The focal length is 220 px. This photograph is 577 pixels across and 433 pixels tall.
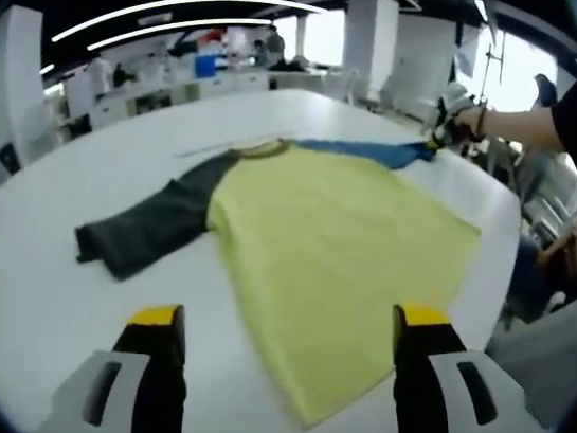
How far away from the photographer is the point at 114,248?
203 millimetres

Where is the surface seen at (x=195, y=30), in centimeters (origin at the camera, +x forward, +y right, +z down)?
(392.8, -239.8, -479.3)

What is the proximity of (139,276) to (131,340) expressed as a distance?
16.5cm

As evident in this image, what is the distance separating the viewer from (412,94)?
3.73 meters

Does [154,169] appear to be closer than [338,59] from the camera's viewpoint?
Yes

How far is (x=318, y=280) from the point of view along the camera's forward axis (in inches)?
8.39

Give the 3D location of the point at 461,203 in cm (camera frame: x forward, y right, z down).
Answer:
(34.0, 33.2, -2.3)

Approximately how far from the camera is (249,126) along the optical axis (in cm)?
55.9

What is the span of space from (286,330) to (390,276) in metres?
0.12

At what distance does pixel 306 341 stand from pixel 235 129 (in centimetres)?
51.7

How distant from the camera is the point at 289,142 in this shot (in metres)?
0.46

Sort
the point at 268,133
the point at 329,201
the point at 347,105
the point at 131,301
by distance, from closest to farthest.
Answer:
the point at 131,301, the point at 329,201, the point at 268,133, the point at 347,105

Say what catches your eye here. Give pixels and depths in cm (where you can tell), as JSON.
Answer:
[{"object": "garment", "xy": [338, 245], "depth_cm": 24.9}, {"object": "large white table", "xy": [35, 283]}]

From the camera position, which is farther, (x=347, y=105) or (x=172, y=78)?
(x=172, y=78)

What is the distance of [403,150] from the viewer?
476 millimetres

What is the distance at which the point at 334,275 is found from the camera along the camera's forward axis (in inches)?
8.56

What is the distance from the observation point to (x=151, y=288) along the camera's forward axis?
192 millimetres

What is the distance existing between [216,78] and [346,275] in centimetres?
230.2
